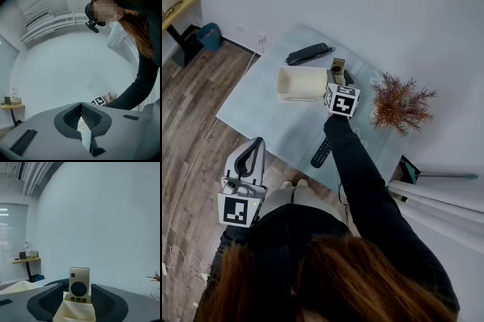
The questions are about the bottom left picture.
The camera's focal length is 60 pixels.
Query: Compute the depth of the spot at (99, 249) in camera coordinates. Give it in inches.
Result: 12.9 inches
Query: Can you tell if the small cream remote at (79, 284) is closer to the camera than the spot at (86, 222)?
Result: Yes
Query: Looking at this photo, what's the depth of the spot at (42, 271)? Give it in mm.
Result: 1119 millimeters
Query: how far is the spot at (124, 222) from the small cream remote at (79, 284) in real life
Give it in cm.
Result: 30.9 centimeters
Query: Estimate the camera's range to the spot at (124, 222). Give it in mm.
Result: 251 millimeters
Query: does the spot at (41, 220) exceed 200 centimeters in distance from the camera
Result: No
